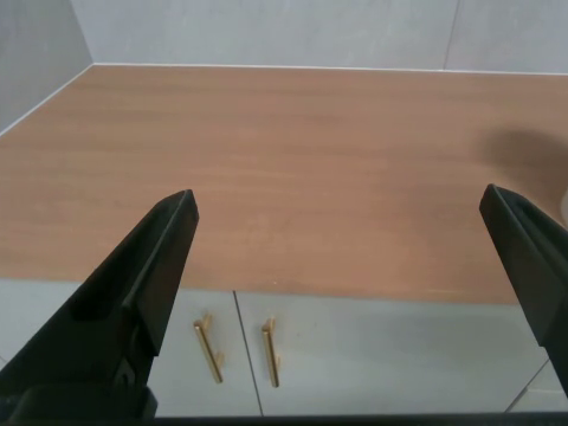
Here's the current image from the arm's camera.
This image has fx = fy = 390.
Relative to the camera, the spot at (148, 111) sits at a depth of 70 cm.
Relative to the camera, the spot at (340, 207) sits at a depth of 48 cm.
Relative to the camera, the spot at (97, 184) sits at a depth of 54 cm.
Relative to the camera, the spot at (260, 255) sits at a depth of 42 cm.
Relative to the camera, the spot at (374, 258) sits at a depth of 41 cm.
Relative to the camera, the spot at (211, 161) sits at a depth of 57 cm.
